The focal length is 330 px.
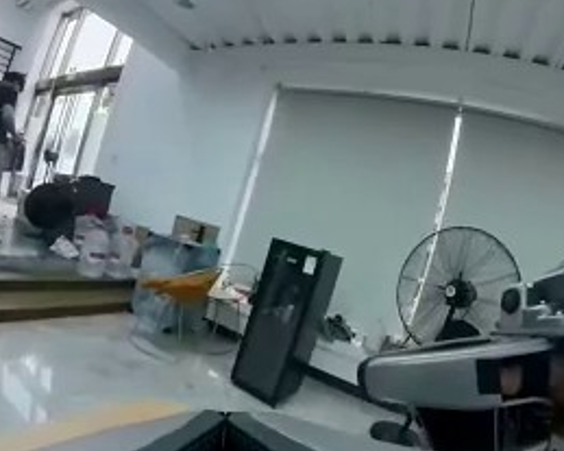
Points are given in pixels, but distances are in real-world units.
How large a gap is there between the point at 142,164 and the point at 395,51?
2.997 metres

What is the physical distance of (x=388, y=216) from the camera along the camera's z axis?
2816 millimetres

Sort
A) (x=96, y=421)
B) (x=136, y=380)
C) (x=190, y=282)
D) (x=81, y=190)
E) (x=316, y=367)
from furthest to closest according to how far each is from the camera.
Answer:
(x=81, y=190) > (x=316, y=367) > (x=190, y=282) > (x=136, y=380) > (x=96, y=421)

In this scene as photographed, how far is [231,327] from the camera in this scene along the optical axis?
9.820 ft

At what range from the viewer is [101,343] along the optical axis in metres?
2.032

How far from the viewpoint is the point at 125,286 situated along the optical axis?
3089mm

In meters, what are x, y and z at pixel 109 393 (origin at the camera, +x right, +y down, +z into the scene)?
(-0.924, 0.933, 1.514)

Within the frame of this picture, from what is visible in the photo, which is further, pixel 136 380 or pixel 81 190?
pixel 81 190

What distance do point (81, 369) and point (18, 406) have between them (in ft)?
1.766

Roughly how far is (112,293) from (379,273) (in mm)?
2481

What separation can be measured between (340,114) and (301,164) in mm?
602

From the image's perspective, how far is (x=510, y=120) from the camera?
2.542m

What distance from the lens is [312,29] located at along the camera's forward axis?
108.41 inches

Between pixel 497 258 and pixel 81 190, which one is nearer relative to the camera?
pixel 497 258

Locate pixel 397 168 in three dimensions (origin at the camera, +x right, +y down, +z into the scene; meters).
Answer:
(1.006, -0.491, 2.830)

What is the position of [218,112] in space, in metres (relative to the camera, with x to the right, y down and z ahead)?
(-0.657, -1.232, 3.399)

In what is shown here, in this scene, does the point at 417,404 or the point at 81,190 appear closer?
the point at 417,404

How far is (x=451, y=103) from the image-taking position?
8.681 ft

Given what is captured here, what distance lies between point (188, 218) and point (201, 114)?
46.73 inches

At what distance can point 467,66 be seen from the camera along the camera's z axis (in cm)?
250.0

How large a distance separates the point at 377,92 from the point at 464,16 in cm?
96.2

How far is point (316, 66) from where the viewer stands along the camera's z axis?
9.909ft

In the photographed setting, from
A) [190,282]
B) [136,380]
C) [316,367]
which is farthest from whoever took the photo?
[316,367]
